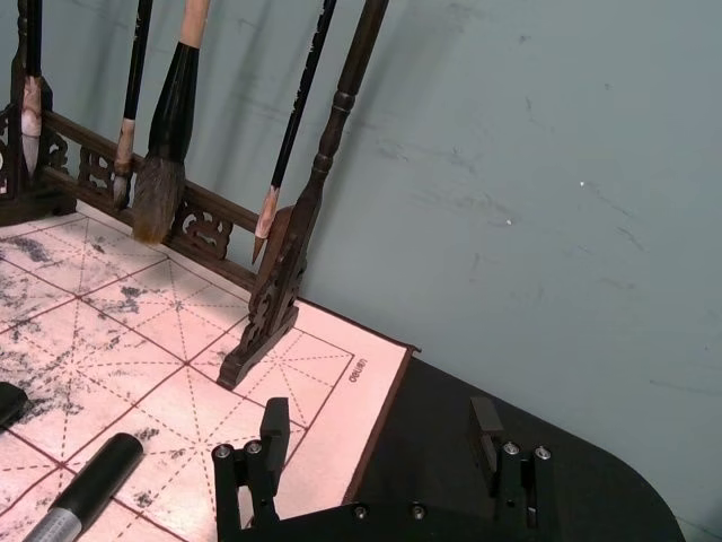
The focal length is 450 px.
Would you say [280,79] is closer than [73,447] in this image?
No

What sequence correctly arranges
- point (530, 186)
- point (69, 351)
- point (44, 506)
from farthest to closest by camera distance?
point (530, 186)
point (69, 351)
point (44, 506)

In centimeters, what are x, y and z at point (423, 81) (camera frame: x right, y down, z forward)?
(5.3, -15.4, 36.0)

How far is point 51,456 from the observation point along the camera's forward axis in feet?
0.760

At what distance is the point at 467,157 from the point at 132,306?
297 millimetres

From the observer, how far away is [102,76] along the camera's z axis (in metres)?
0.437

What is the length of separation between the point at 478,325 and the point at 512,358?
4.5 centimetres

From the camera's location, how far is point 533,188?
365mm

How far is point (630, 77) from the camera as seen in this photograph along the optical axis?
0.321 metres

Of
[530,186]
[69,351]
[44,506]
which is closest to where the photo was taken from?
[44,506]

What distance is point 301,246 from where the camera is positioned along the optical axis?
31.0cm

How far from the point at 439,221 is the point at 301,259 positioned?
0.139 m

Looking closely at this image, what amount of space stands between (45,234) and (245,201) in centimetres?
17.6

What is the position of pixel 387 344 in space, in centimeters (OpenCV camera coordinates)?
(2.8, 7.0, 42.2)

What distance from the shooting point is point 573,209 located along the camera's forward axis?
0.361 meters

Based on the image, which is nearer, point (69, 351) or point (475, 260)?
point (69, 351)

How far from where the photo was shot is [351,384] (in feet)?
1.176

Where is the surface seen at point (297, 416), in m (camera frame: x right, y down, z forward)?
(-0.043, 0.102, 0.312)

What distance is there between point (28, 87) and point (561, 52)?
1.290ft

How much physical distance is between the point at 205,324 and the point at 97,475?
15.7 cm

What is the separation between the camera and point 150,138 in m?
0.294

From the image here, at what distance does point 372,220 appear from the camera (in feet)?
1.353

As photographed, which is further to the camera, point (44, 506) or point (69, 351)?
point (69, 351)
